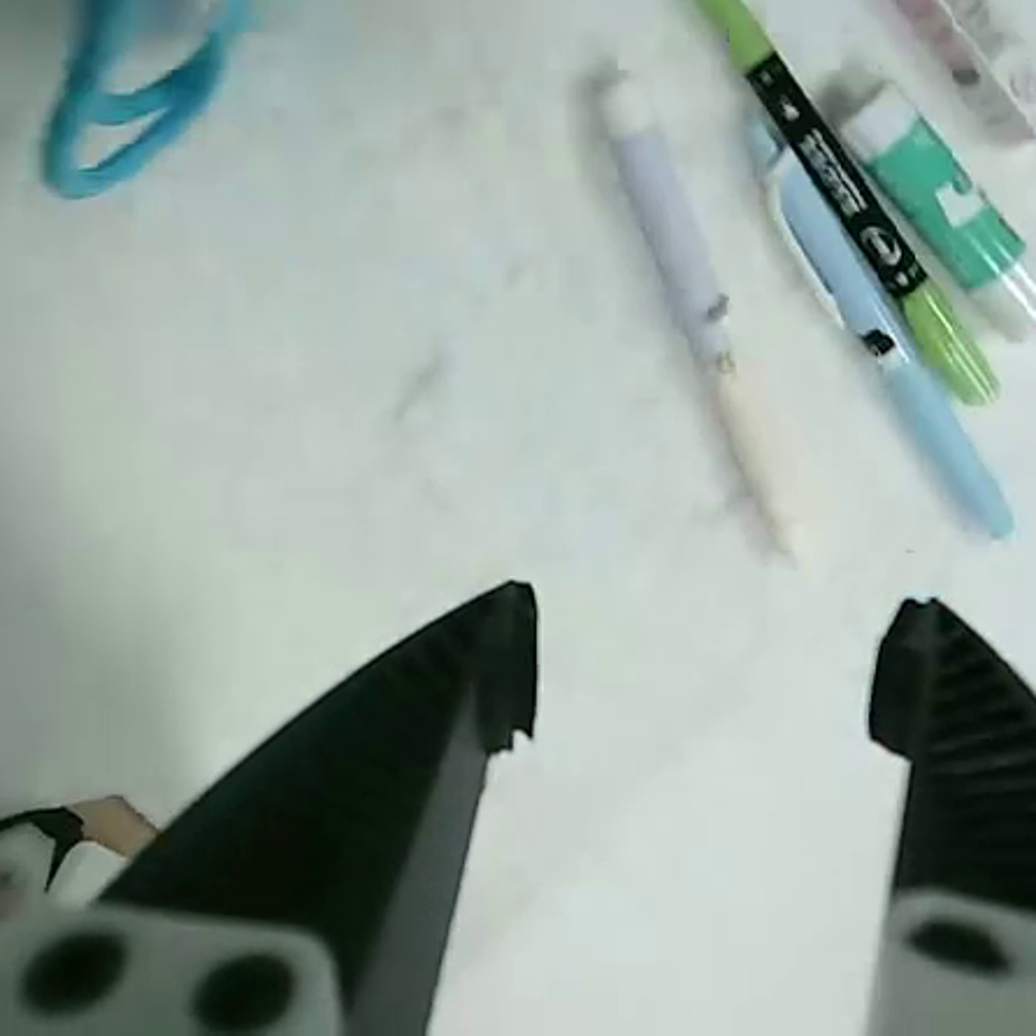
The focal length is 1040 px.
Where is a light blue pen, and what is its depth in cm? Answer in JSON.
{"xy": [816, 235], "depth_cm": 28.6}
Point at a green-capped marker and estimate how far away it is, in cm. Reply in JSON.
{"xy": [944, 340], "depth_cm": 29.3}
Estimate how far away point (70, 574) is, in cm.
25.1
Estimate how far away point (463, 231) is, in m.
0.27
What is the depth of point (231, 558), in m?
0.26
